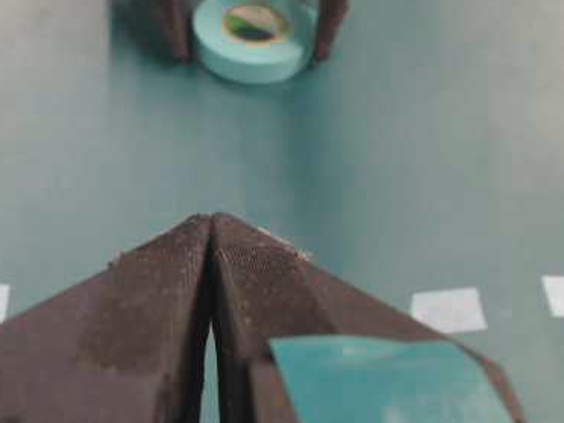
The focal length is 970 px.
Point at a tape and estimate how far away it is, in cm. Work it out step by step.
Location: (255, 34)
Edges: (195, 33), (311, 40)
Size in pixels = √((311 − 195)² + (40 − 33)²) = 116 px
Actual size ≈ 5.0 cm
Depth = focal length × actual size / size in pixels = 970 × 5.0 / 116 = 41.8 cm
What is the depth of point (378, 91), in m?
0.413
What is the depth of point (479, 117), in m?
0.406
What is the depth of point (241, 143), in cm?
38.9
